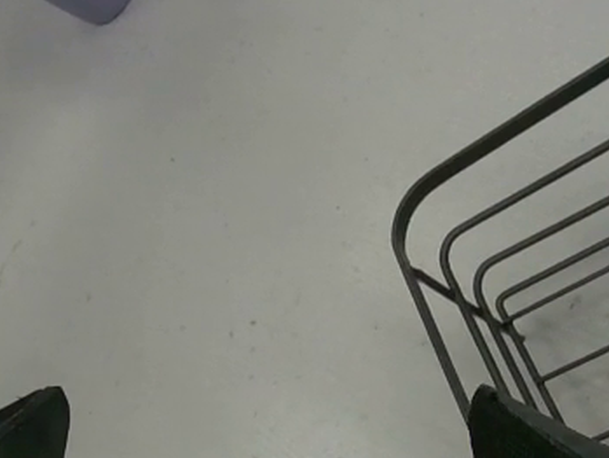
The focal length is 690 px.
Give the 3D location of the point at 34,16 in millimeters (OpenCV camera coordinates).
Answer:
(-234, -182, 599)

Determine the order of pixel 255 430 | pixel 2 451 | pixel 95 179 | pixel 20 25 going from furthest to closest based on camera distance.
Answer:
pixel 20 25 > pixel 95 179 > pixel 255 430 > pixel 2 451

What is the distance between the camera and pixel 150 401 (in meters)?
0.403

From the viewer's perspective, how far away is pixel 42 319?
18.50 inches

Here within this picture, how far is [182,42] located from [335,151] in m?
0.165

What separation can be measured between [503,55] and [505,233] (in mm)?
100

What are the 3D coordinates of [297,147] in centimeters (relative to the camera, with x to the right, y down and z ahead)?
(-0.5, -4.8, 41.7)

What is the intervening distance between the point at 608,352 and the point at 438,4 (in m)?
0.217

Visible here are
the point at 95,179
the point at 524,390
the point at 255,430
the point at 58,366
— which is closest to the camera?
the point at 524,390

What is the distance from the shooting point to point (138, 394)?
16.10 inches

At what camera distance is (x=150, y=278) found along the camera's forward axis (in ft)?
1.429

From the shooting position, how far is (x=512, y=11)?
0.384m

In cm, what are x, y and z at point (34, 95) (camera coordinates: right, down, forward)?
(-22.0, -10.8, 56.0)

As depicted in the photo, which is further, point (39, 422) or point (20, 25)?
point (20, 25)

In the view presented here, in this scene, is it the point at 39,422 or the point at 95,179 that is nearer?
the point at 39,422

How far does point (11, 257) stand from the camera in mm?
507

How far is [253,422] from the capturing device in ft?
1.201

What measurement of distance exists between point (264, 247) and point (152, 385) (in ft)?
0.354

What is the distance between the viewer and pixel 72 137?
20.45 inches

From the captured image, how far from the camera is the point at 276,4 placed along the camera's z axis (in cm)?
46.7

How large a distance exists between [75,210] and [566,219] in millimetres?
333

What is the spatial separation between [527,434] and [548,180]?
209mm

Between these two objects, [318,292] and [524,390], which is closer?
[524,390]
